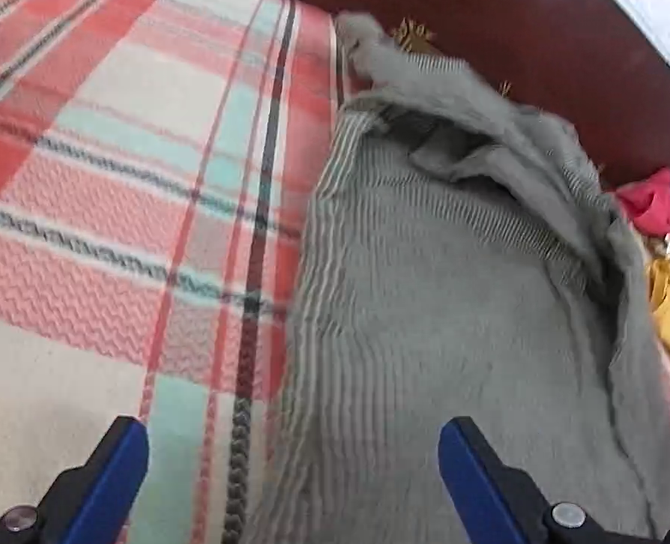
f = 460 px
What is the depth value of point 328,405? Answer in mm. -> 167
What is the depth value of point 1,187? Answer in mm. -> 153
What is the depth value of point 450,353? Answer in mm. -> 218
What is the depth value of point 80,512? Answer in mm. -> 62
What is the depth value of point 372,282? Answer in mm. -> 221
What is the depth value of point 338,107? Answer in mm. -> 331
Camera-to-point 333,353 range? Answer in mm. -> 184
